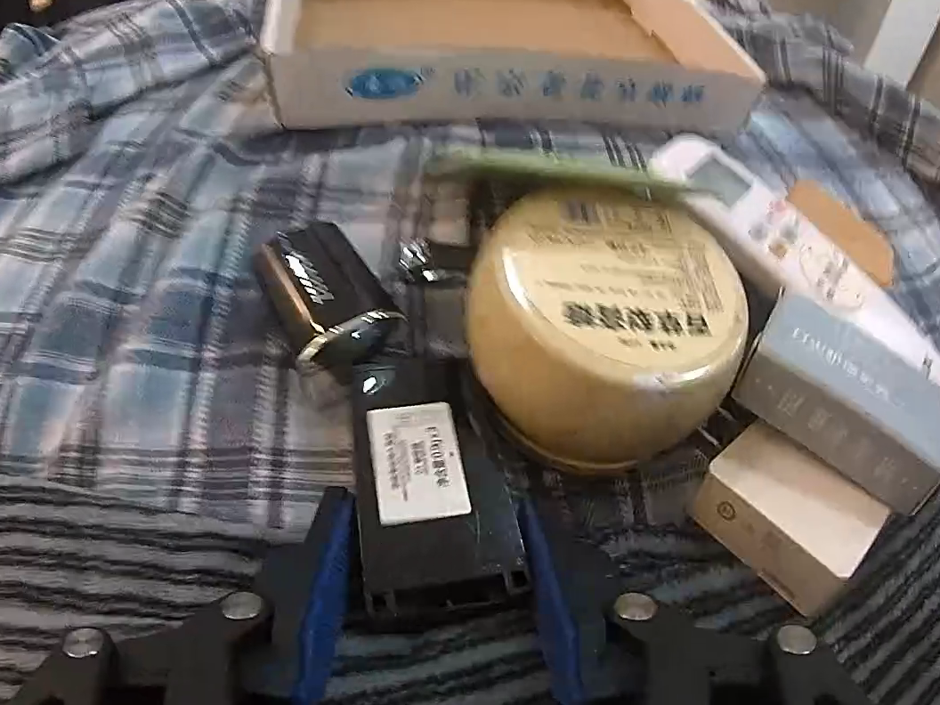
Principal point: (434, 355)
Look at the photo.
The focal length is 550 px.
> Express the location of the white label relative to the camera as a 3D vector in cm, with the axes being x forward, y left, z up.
[11.6, 0.5, -2.1]
